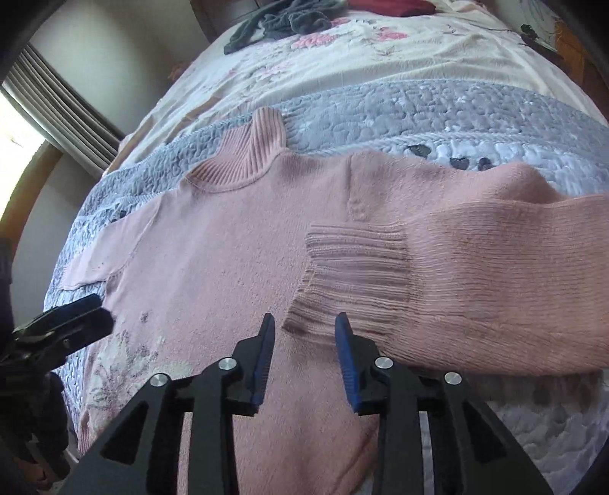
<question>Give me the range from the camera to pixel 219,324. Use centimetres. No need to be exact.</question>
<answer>Close to 20 centimetres.</answer>
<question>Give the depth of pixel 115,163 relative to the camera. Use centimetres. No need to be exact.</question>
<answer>I'd estimate 59 centimetres.</answer>
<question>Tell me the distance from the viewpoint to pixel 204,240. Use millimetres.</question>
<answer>263 millimetres, roughly.</answer>
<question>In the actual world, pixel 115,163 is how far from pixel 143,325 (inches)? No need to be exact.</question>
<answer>Estimated: 29 inches.</answer>
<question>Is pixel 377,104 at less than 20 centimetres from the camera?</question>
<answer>No</answer>
